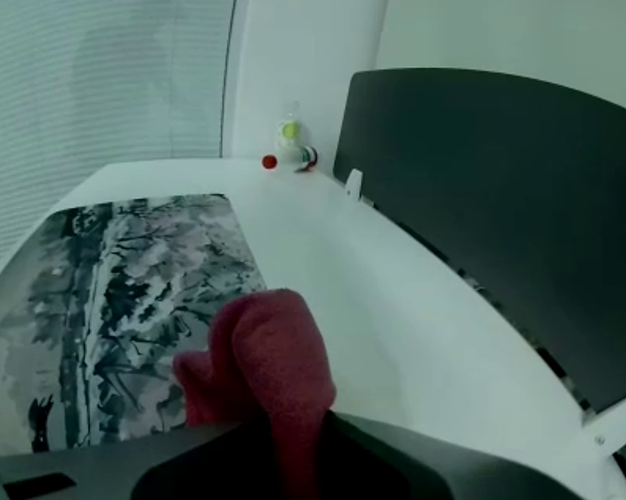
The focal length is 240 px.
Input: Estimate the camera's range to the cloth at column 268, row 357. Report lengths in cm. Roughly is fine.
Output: Approx. 10 centimeters
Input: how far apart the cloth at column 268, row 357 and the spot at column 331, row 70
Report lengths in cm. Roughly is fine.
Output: Approx. 84 centimeters
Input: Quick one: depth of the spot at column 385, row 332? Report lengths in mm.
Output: Approx. 190 millimeters
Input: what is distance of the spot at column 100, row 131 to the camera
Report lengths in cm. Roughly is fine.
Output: Approx. 53 centimeters
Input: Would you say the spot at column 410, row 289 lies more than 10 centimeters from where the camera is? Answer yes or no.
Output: Yes
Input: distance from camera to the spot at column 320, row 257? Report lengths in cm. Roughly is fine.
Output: Approx. 27 centimeters
